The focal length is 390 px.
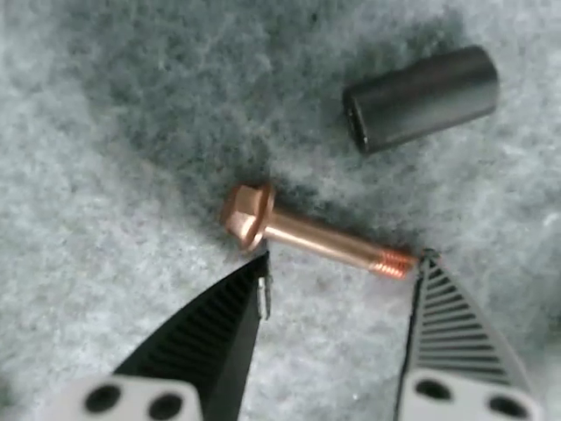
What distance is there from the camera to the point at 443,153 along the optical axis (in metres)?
0.116

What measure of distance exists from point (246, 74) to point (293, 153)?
24 millimetres

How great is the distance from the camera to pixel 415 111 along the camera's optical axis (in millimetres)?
98

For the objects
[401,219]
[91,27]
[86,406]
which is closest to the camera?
[86,406]

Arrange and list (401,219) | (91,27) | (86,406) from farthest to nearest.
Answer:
(401,219)
(91,27)
(86,406)

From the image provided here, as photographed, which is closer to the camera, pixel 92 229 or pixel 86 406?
pixel 86 406

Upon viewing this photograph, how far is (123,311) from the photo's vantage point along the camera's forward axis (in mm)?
126

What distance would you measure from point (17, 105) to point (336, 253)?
0.094 metres

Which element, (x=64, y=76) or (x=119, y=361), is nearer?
(x=64, y=76)

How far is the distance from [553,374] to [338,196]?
0.383 feet

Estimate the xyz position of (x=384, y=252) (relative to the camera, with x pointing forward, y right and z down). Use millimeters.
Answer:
(122, 32, 13)

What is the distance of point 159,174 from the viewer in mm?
111

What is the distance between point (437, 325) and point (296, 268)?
4.6cm

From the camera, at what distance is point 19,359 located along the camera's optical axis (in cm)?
13.1

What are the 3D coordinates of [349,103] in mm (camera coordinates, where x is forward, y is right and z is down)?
(100, 17, -27)

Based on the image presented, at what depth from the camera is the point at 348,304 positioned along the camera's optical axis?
13.2cm

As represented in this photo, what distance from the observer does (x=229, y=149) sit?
0.361ft

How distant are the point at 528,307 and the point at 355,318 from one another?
2.44 inches

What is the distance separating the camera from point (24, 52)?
3.81 inches

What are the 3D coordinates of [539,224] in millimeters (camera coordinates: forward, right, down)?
(128, 84, 5)

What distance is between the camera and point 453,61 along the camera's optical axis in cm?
9.6

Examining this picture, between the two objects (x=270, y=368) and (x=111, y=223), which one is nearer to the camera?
(x=111, y=223)
